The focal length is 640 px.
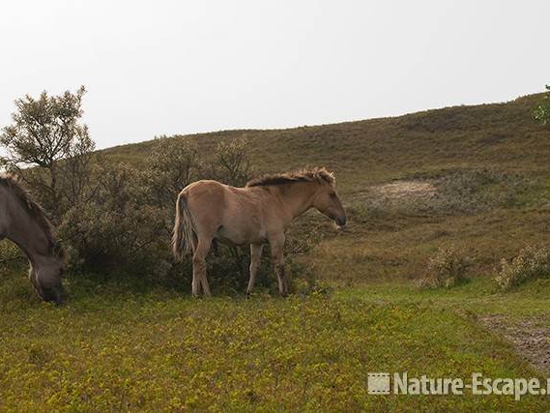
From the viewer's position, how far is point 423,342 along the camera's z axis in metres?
9.64

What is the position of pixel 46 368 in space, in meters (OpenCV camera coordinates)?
(-3.04, 2.15, 8.60)

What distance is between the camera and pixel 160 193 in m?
18.6

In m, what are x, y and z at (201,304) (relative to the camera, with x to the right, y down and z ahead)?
(-1.53, 2.03, 13.43)

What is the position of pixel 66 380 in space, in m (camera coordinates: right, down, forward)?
(-2.52, 2.10, 7.79)

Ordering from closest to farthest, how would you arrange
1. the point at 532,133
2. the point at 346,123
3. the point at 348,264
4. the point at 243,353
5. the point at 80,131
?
the point at 243,353 → the point at 80,131 → the point at 348,264 → the point at 532,133 → the point at 346,123

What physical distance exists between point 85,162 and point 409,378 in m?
13.3

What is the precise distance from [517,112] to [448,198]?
2558 centimetres

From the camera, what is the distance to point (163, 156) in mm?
18549

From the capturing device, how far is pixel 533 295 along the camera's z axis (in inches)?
679

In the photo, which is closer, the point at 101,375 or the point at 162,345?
the point at 101,375

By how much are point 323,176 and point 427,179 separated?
3324 centimetres

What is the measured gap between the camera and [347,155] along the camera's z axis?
5871cm

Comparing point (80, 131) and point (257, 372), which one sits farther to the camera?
point (80, 131)

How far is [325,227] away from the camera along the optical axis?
38.3 metres

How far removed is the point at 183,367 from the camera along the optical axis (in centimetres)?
844

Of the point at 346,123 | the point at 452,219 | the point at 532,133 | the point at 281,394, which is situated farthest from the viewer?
the point at 346,123

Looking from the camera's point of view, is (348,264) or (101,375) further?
(348,264)

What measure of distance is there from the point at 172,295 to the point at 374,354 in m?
7.20

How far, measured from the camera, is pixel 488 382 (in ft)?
25.2

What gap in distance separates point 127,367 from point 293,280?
9284 mm

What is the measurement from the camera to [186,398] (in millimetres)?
7055

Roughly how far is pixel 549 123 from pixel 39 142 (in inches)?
1948
